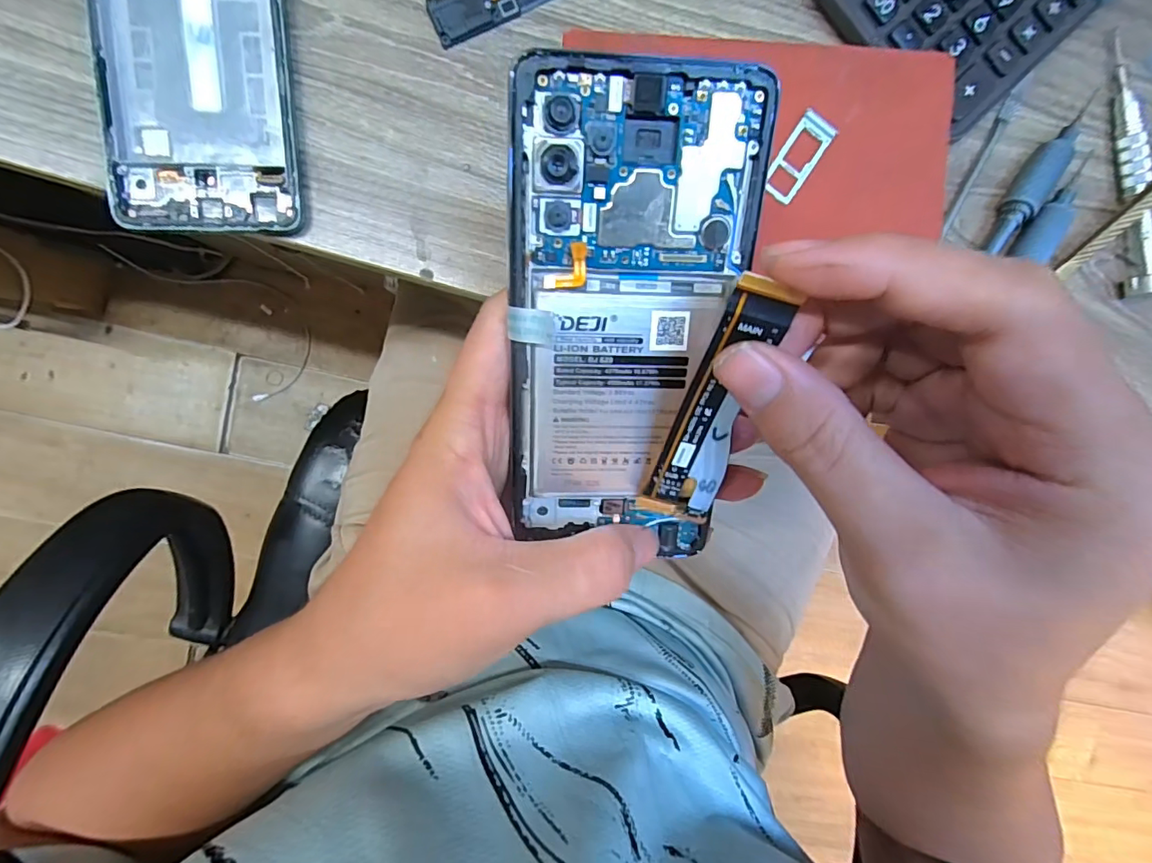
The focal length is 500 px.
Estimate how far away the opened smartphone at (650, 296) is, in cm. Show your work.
Edges: (695, 60), (660, 557)
Actual size across the view ≈ 16.0 cm
Apparent size = √((695 - 660)² + (557 - 60)²) = 498 px
Depth = focal length × actual size / apparent size = 500 × 16.0 / 498 = 16.1 cm
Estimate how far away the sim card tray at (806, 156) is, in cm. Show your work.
Edges: (824, 118), (771, 196)
Actual size across the view ≈ 3.8 cm
Apparent size = √((824 - 771)² + (196 - 118)²) = 94 px
Depth = focal length × actual size / apparent size = 500 × 3.8 / 94 = 20.2 cm
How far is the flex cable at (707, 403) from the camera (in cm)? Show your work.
Edges: (776, 282), (669, 514)
Actual size across the view ≈ 7.9 cm
Apparent size = √((776 - 669)² + (514 - 282)²) = 255 px
Depth = focal length × actual size / apparent size = 500 × 7.9 / 255 = 15.5 cm
